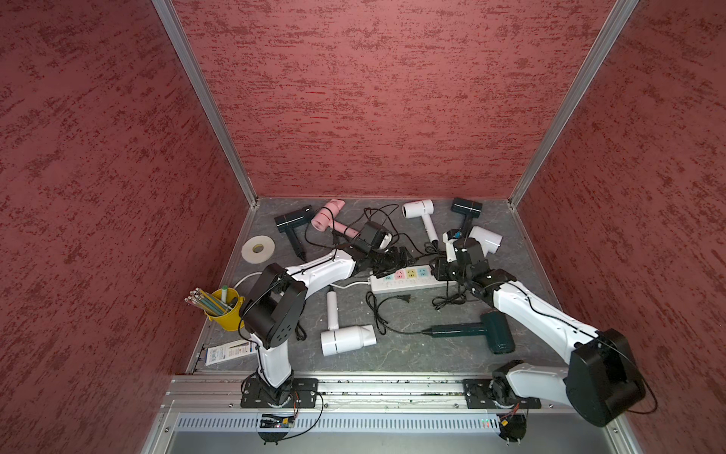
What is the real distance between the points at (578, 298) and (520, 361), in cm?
38.1
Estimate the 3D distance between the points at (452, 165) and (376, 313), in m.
0.65
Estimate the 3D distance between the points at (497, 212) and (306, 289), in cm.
97.4
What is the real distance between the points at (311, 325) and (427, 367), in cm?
37.8
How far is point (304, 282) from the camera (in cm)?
51.3
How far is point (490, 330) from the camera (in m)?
0.83
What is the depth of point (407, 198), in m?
1.25
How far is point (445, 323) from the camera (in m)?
0.88
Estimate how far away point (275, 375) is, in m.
0.61
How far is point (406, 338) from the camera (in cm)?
85.4
